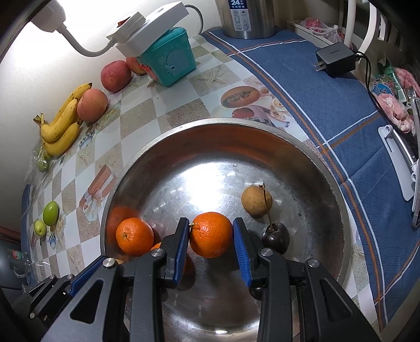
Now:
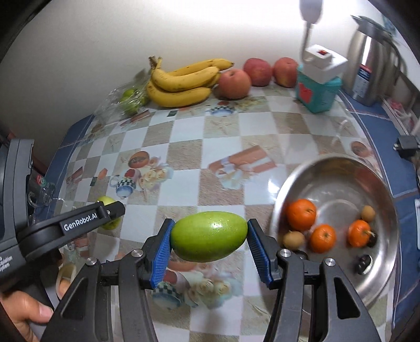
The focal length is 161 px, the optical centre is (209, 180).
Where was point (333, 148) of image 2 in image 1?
[187, 118]
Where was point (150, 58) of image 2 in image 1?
[34, 119]
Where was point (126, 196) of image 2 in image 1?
[54, 247]
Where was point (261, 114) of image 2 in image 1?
[111, 125]
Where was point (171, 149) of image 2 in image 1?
[63, 197]
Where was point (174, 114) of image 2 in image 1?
[63, 160]
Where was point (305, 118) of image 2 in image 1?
[155, 100]
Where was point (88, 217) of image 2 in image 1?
moved
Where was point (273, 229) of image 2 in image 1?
hidden
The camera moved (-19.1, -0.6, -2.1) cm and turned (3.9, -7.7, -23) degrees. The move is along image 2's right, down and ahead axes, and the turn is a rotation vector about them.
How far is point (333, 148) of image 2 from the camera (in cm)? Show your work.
Match in image 1: (187, 118)
Lens distortion: too large to triangulate
Depth by eye ~ 21.8 cm
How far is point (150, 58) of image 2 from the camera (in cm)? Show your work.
Match in image 1: (34, 119)
Lens distortion: too large to triangulate
Depth by eye ~ 29.3 cm
